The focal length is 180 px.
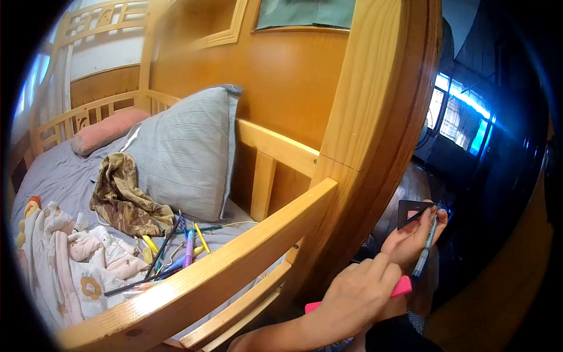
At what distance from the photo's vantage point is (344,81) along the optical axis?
0.208m

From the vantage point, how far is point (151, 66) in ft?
3.780

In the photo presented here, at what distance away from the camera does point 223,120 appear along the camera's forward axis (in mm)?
454

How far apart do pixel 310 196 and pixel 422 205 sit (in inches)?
6.63

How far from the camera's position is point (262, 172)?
479 millimetres

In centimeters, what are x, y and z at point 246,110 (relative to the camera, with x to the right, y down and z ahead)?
(-12.5, -23.0, 54.8)

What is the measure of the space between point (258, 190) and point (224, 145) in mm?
159

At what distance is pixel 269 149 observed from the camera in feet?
1.433

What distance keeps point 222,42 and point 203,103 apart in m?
0.280

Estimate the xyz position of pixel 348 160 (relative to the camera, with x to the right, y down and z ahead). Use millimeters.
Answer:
(90, -30, 245)

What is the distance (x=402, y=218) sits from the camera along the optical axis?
0.206 metres

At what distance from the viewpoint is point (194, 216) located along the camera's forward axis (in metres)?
0.460

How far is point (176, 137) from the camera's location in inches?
17.57

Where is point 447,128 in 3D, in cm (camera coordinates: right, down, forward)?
(301.9, -97.1, 221.8)

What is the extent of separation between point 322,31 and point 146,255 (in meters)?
0.664

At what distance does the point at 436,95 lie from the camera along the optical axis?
111.80 inches

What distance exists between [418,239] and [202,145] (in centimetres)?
50.3

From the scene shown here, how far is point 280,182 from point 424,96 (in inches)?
16.33
